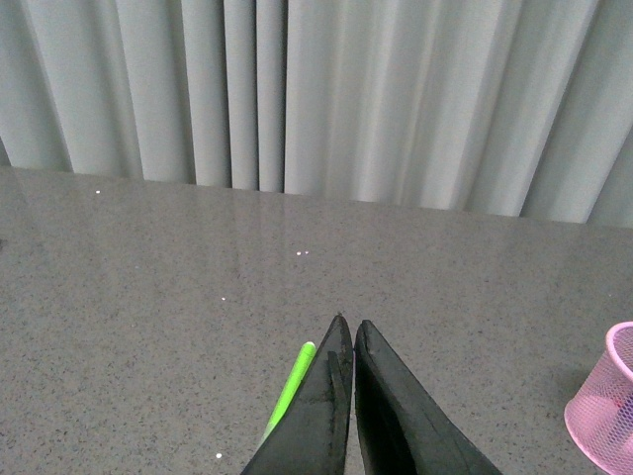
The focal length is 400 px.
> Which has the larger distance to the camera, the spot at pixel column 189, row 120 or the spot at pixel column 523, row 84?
The spot at pixel column 189, row 120.
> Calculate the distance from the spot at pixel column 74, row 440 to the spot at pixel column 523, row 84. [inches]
Roughly 28 inches.
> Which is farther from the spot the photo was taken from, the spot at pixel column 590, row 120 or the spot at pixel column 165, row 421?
The spot at pixel column 590, row 120.
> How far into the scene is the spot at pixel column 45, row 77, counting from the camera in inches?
Roughly 27 inches.
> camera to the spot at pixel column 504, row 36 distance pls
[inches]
Roughly 23 inches.
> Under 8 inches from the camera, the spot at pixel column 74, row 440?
No.
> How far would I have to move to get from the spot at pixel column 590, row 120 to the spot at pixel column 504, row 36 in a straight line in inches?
Roughly 8 inches.
